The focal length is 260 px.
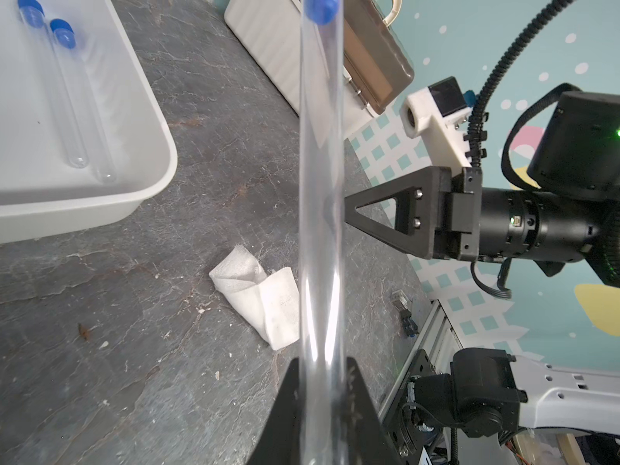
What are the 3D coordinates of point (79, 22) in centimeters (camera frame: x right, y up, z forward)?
(-22.5, 19.3, 25.8)

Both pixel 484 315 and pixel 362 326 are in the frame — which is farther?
pixel 484 315

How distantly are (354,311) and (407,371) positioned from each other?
0.453ft

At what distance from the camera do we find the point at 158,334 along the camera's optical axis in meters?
0.215

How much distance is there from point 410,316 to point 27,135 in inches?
21.54

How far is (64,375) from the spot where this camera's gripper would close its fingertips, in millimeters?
180

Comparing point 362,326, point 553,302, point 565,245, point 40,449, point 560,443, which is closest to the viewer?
point 40,449

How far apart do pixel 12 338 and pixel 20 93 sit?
180 mm

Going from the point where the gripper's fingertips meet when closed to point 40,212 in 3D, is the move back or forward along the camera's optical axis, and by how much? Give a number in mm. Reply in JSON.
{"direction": "forward", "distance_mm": 51}

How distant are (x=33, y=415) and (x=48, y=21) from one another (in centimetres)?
31.5

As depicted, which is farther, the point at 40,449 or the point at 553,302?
the point at 553,302

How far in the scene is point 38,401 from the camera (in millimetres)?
161

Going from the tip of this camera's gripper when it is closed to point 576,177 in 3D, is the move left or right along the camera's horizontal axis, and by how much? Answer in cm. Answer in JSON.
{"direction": "right", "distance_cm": 18.8}

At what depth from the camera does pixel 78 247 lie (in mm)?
203

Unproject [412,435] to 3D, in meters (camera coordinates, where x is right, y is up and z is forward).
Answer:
(0.145, -0.267, 0.365)

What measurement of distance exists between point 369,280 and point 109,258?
38.4cm

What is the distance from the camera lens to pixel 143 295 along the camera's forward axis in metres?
0.219

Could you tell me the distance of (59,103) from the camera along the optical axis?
0.760 feet

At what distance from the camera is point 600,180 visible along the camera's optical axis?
16.9 cm

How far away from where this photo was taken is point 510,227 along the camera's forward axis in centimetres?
20.0

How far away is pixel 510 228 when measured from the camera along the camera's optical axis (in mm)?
200

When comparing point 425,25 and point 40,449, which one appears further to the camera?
point 425,25

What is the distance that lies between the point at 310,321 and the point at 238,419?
0.216m

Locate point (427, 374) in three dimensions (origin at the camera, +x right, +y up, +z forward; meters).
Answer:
(0.211, -0.236, 0.460)

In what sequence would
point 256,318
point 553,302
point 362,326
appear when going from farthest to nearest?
point 553,302, point 362,326, point 256,318

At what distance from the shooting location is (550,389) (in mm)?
307

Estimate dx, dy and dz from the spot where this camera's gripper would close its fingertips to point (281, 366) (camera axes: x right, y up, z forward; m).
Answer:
(-0.034, -0.085, 0.183)
